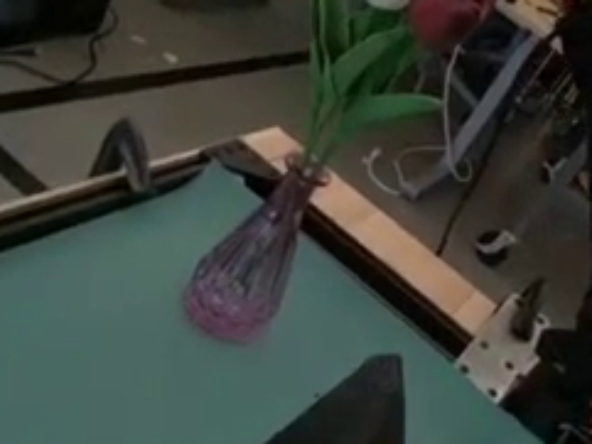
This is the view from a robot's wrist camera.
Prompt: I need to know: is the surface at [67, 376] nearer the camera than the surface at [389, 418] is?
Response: No

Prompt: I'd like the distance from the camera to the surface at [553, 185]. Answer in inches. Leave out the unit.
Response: 125.6

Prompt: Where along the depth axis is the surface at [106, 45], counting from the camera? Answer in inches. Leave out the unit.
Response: 110.4

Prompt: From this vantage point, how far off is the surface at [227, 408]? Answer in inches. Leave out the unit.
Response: 21.7

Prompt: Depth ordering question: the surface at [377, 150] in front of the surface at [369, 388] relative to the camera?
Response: No

